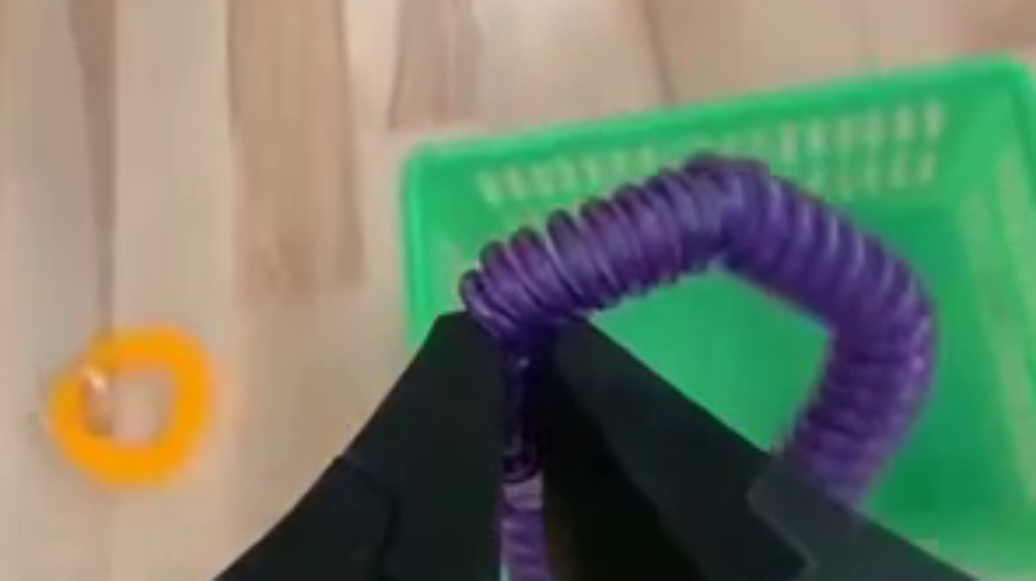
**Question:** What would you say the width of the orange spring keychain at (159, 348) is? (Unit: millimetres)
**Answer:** 49 mm

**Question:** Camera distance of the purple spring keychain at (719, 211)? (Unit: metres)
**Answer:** 0.110 m

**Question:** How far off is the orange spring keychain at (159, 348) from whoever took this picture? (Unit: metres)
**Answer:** 0.357 m

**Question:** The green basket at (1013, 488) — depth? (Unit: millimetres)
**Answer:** 272 mm

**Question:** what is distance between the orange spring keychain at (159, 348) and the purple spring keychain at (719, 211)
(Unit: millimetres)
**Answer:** 276 mm

